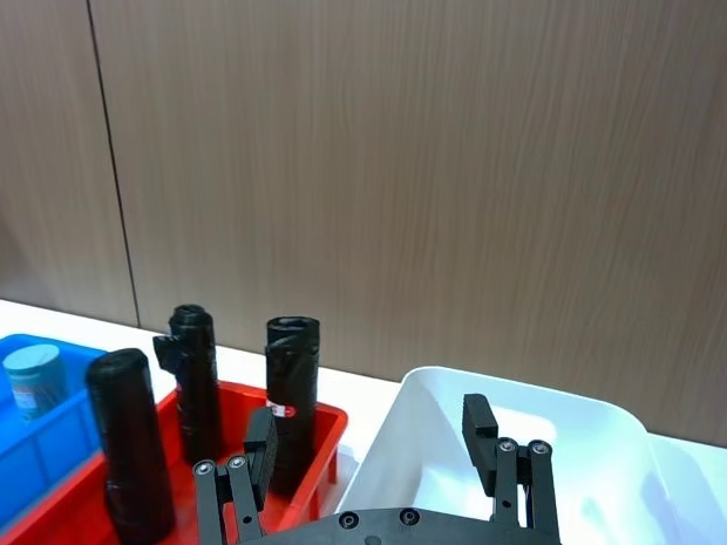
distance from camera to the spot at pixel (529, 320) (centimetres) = 52.9
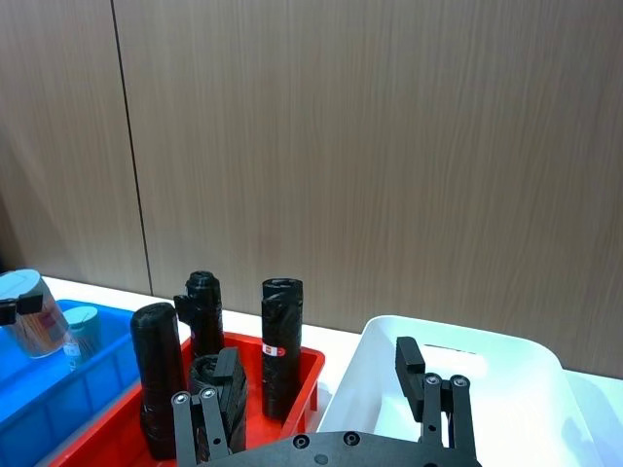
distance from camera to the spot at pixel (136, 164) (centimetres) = 66.8
